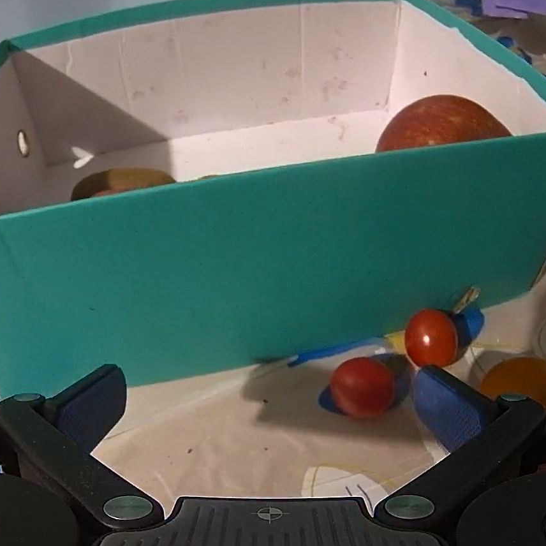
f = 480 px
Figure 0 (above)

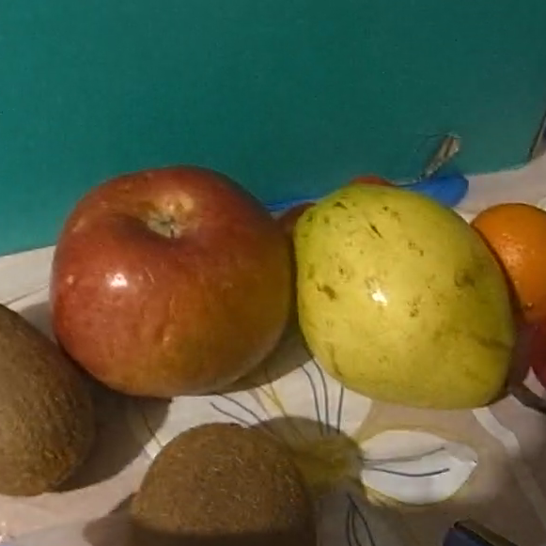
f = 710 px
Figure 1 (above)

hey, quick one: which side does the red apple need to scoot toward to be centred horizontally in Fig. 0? left
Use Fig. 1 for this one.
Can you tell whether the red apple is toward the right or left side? left
